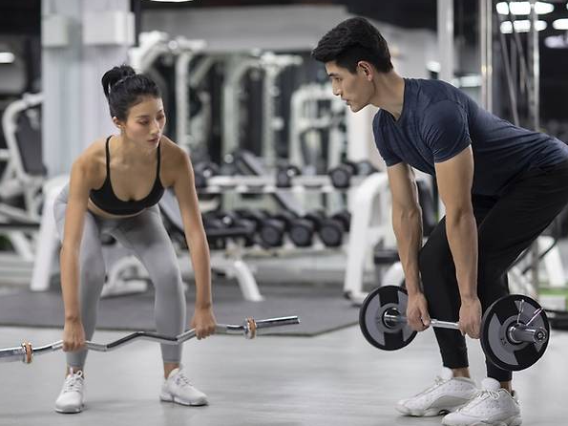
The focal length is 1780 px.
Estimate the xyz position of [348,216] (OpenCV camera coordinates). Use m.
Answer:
(0.40, 0.02, 11.02)

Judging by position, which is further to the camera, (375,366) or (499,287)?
(375,366)

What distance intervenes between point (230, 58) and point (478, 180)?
35.9 ft

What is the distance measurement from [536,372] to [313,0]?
7857 mm

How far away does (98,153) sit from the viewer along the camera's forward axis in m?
4.85

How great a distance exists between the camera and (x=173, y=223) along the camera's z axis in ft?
31.2

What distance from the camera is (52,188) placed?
10540mm

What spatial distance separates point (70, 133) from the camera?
36.8 ft

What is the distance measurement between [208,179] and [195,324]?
6.91 m

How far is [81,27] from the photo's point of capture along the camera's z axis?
1118 cm

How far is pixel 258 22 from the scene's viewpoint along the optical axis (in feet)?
47.6

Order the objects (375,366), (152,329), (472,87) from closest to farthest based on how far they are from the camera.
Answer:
(375,366) → (152,329) → (472,87)

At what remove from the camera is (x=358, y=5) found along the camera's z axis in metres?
13.0

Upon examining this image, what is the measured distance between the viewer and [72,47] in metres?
11.2

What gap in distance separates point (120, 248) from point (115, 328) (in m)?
3.02

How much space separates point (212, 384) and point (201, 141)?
1007cm

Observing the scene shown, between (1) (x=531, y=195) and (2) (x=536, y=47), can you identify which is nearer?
(1) (x=531, y=195)

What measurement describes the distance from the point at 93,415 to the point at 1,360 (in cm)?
58

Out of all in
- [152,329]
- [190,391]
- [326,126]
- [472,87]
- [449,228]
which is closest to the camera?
[449,228]

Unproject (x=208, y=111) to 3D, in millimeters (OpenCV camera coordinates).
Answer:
(-668, -900, 15716)

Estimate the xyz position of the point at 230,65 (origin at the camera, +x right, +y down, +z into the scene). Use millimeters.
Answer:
(-462, -1274, 15331)

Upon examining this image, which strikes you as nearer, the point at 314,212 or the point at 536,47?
the point at 536,47

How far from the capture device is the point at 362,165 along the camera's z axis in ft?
36.6
